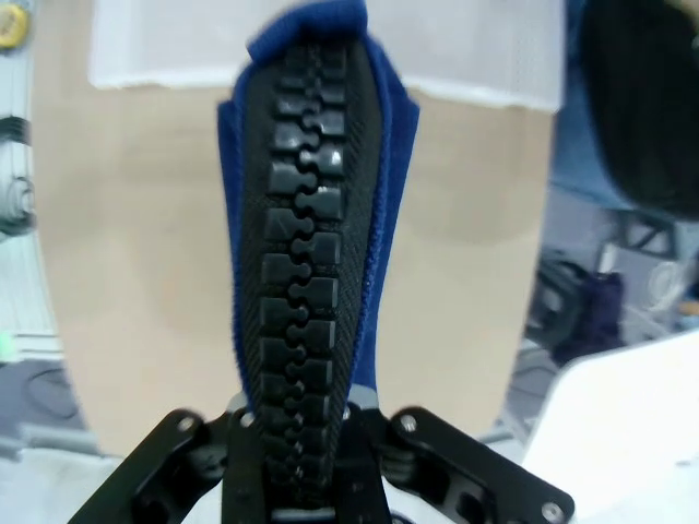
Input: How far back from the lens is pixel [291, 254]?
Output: 6.5 cm
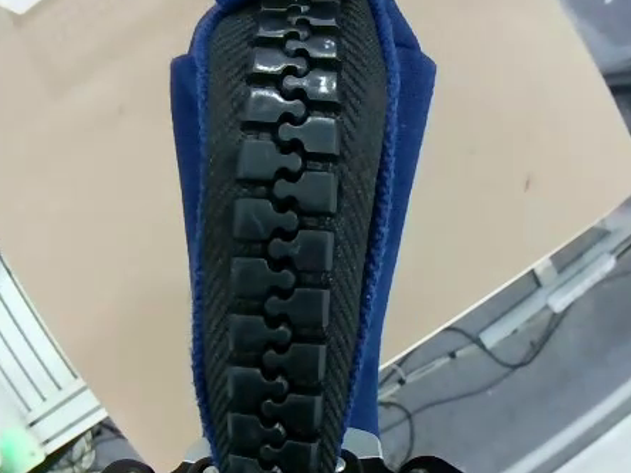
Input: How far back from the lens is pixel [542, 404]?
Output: 124.8 cm
